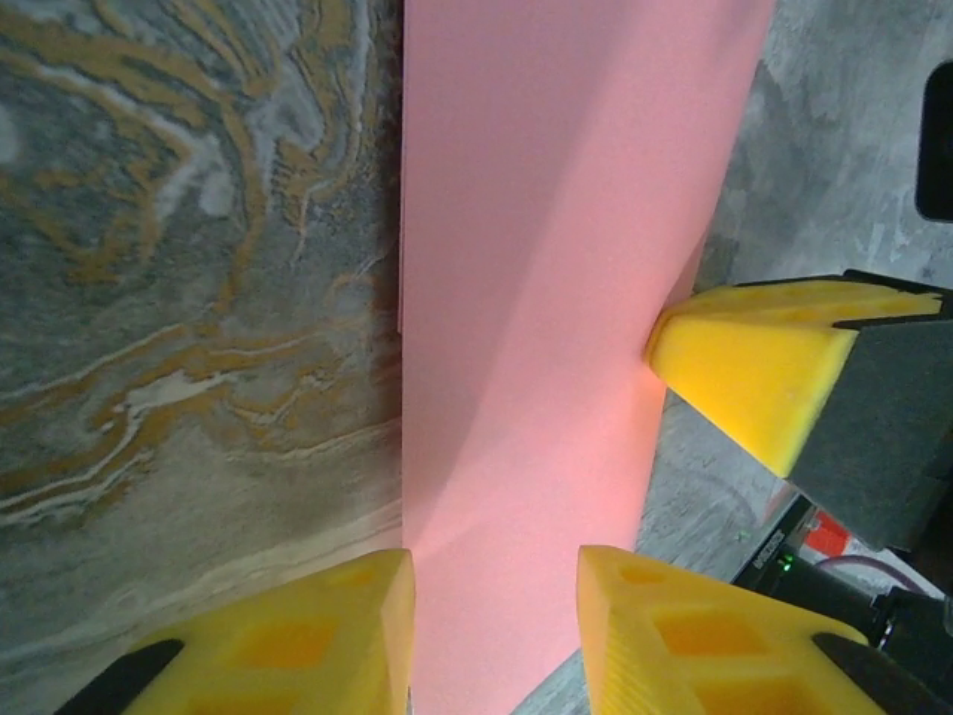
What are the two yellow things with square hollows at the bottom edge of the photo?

They are the fingers of the gripper that the camera is mounted on.

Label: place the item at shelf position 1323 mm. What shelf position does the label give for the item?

1323 mm

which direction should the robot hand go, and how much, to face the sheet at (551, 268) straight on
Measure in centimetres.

right 1.0 cm / up 4.1 cm

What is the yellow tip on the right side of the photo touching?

The edge of the pink sheet

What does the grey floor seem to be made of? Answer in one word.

Concrete

